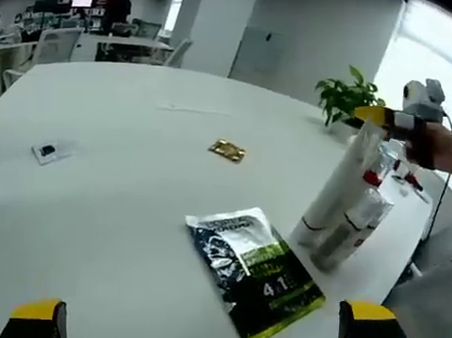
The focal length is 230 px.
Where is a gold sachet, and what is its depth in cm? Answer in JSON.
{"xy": [227, 150], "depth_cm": 43.7}
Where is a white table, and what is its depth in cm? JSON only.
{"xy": [68, 223], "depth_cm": 21.9}
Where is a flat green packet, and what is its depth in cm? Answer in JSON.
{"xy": [255, 275], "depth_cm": 23.4}
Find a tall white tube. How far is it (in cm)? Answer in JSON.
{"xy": [333, 196], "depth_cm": 24.4}
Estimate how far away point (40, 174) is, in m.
0.255
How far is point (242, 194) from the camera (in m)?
0.347
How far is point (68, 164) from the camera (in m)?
0.288
